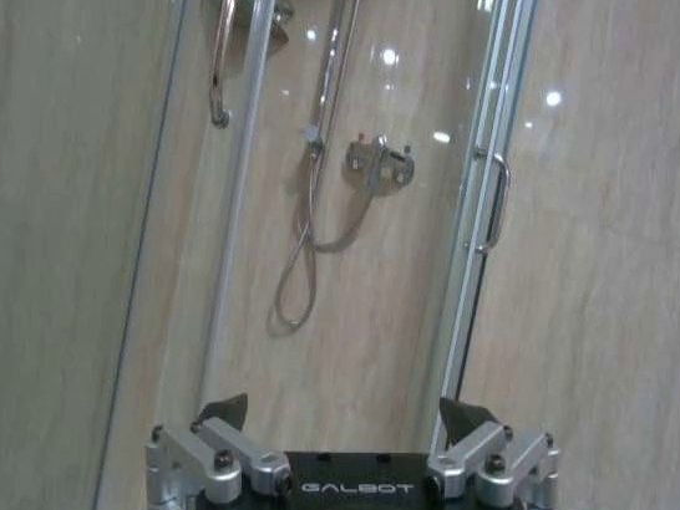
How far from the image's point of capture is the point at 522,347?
124.9 cm

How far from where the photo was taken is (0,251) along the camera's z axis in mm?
604

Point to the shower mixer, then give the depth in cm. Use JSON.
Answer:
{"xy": [379, 163], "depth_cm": 127.4}

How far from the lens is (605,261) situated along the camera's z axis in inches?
48.82

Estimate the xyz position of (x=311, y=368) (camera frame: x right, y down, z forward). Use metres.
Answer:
(-0.091, 0.274, 1.293)

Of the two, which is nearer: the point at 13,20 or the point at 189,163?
the point at 13,20

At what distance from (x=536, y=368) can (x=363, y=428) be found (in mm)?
544

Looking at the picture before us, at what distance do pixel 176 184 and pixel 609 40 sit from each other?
1.35m

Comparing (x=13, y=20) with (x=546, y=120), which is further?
(x=546, y=120)

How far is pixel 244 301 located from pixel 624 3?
1337 mm

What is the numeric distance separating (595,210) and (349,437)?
0.91 metres

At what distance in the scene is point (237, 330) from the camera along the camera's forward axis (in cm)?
131.7

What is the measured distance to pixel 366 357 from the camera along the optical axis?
4.193ft

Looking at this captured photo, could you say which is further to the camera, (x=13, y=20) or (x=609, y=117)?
(x=609, y=117)

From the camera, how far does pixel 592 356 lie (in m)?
1.23

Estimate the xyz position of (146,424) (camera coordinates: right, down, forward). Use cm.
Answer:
(-62.5, 41.1, 126.7)

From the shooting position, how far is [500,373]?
1250 millimetres

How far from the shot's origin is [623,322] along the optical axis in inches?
48.33
